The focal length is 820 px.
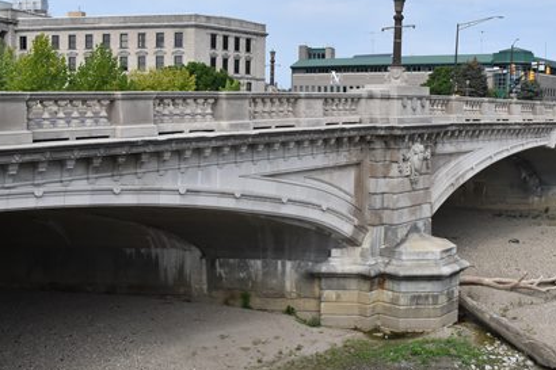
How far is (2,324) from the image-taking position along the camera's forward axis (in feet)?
66.2

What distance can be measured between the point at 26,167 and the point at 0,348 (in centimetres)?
732

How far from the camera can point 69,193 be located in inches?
538

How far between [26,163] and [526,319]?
1472 centimetres

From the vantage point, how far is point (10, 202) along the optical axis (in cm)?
1276

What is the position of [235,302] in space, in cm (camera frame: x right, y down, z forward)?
(-114, 317, 2216)

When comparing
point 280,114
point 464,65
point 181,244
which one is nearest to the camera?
point 280,114

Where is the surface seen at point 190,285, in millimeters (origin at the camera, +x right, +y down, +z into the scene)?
(-2380, 2733, 22520)

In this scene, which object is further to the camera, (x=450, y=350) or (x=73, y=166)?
(x=450, y=350)

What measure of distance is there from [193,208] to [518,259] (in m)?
18.5

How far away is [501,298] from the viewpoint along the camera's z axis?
24.6m

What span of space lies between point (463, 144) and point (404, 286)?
23.0 ft

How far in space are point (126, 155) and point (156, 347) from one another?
6202mm

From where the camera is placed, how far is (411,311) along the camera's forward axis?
21080 mm

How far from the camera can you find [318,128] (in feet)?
62.2

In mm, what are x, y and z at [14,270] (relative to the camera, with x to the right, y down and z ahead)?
(-7439, 2408, 23470)

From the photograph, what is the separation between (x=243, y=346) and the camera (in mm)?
19427

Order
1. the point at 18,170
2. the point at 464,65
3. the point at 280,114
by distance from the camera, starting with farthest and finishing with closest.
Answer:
the point at 464,65 > the point at 280,114 > the point at 18,170

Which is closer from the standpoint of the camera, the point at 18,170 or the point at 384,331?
the point at 18,170

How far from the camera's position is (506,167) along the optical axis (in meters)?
44.3

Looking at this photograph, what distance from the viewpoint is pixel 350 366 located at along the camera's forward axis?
1871 centimetres

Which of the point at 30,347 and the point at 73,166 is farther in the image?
the point at 30,347

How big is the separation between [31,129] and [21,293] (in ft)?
36.1
